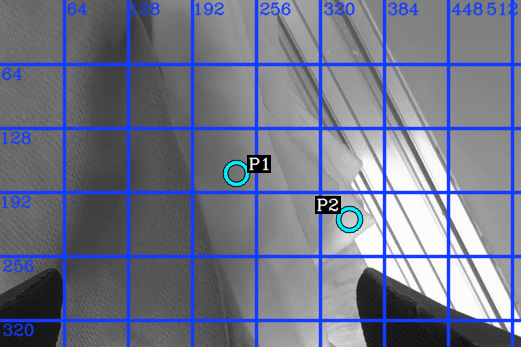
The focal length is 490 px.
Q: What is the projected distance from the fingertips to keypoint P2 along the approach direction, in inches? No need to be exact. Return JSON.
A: {"estimate_in": 3}
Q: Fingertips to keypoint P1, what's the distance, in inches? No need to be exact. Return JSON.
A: {"estimate_in": 2}
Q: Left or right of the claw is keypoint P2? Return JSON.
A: {"estimate": "right"}
